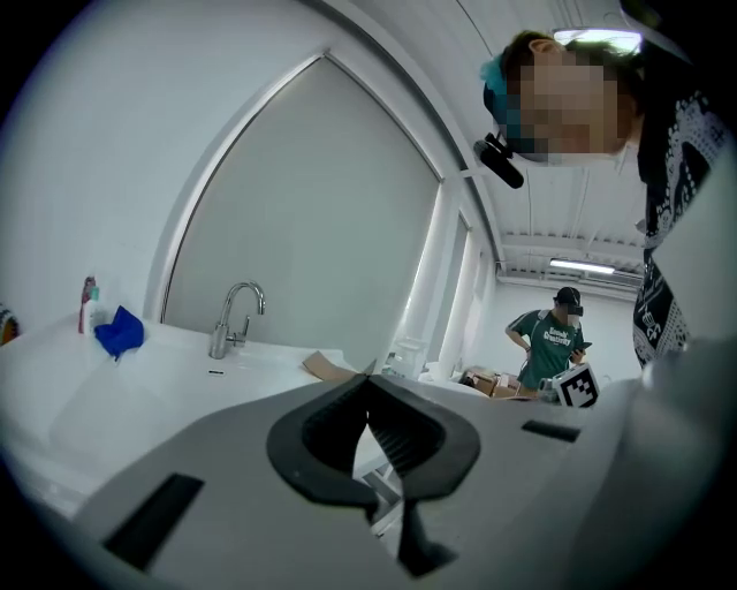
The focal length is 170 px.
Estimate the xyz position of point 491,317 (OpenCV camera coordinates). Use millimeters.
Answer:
(2661, 560, 3201)

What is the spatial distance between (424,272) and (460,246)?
110.0 cm

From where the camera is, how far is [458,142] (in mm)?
1225

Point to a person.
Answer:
(552, 346)

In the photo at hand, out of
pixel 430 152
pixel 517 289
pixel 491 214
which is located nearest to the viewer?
pixel 430 152

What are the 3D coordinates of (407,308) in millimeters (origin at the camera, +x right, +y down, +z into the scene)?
(371, 154, 1528)

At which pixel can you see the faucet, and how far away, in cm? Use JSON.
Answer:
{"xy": [219, 339], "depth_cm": 41.3}

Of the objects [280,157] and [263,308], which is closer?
[263,308]

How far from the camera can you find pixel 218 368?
388mm

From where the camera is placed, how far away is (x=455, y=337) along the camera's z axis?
2129mm

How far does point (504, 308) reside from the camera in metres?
3.104

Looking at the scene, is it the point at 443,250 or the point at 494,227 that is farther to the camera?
the point at 494,227

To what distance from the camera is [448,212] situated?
1.527m

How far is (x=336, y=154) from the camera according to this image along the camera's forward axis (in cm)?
83.1

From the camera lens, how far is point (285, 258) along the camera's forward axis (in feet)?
2.493

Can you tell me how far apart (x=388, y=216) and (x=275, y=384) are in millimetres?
1181

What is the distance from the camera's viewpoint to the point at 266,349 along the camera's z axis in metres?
0.564

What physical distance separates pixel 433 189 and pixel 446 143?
1.664 feet

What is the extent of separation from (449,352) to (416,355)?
203.1 cm
